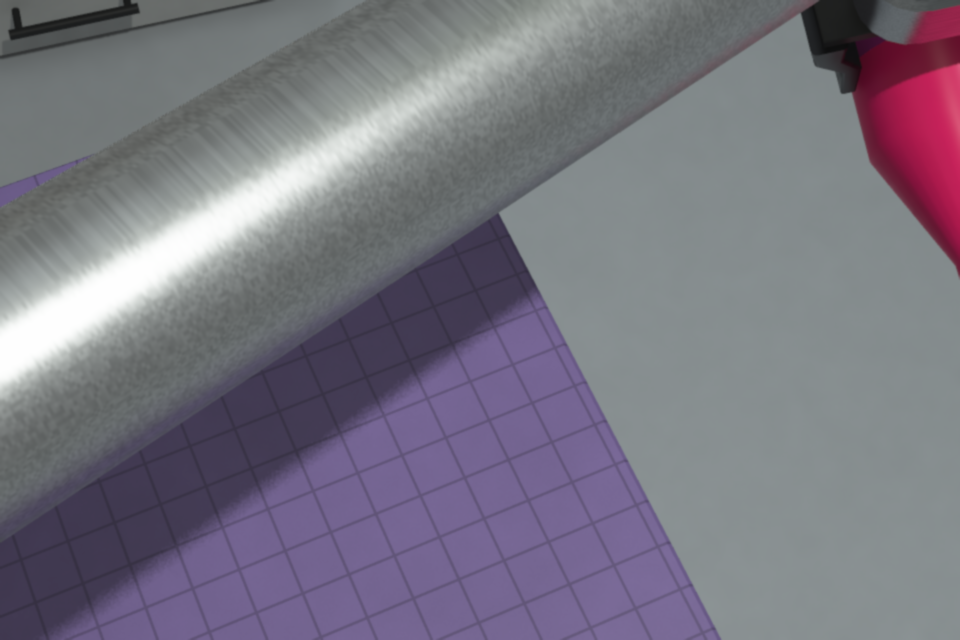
checking depth order, the surface at column 907, row 130 or the surface at column 511, row 116 nearer the camera?
Answer: surface at column 511, row 116
Work out how far the surface at column 958, row 267 is from the surface at column 511, row 116. [mm] Number only.
Answer: 386
Is the surface at column 747, row 296 at a shallower depth than the surface at column 73, row 219? (yes/no)
Answer: no
Could you estimate how far the surface at column 854, row 132 is from the camera? [mm] Number only.
Answer: 1840
Give me the range from the camera to the surface at column 958, row 267. [mm] Number only.
Answer: 708
Depth to the surface at column 749, row 484, please. [mm] Number only.
Answer: 1657
Q: distance between the surface at column 749, row 484 and the surface at column 73, row 219? [mm] Number only.
Answer: 1377
How far is the surface at column 747, row 296 to the surface at column 854, row 132? [mm] Number only.
Answer: 227
